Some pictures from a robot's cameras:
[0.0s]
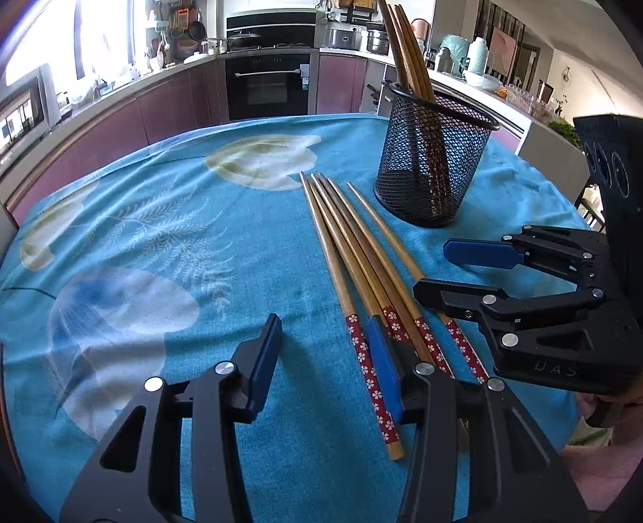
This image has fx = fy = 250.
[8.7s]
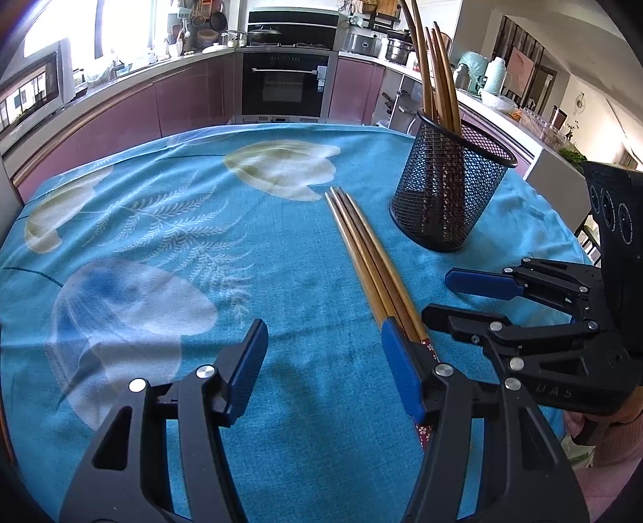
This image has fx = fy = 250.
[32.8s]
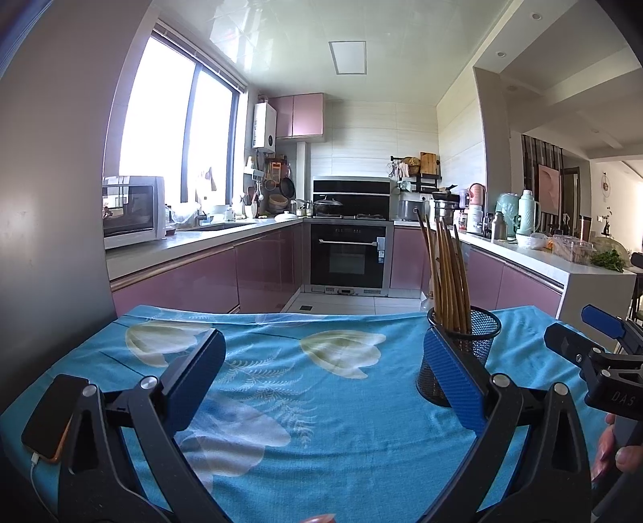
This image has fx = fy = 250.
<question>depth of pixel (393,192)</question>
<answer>Close to 2756 millimetres.</answer>
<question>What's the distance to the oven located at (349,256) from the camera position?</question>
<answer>2510 millimetres.</answer>
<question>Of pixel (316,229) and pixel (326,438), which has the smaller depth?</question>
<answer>That's pixel (326,438).</answer>
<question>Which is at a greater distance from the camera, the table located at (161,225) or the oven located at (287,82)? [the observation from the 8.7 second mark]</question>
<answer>The oven is further away.</answer>
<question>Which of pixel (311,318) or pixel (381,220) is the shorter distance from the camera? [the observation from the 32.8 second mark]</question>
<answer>It looks like pixel (311,318) is nearer.</answer>
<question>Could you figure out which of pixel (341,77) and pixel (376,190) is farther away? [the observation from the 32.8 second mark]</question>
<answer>Pixel (376,190), by depth.</answer>
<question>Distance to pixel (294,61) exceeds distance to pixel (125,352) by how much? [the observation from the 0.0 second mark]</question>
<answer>Around 1535 millimetres, I think.</answer>
